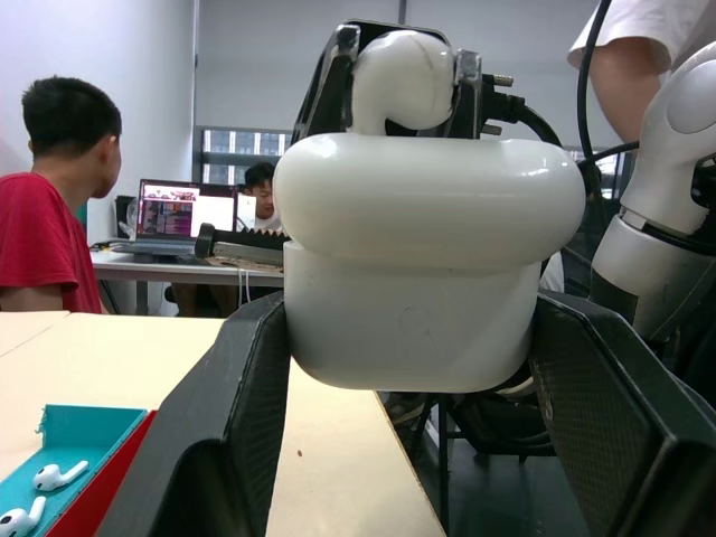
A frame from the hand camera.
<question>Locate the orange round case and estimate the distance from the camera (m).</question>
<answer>I don't see any orange round case in this image.</answer>
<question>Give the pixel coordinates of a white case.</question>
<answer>421,263</answer>
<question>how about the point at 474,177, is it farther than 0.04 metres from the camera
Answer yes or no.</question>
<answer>yes</answer>
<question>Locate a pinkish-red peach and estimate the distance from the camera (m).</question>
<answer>I'd need a view that shows the pinkish-red peach, and this one doesn't.</answer>
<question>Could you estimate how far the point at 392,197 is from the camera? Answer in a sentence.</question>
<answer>The distance between the camera and the point at 392,197 comes out to 0.07 metres.</answer>
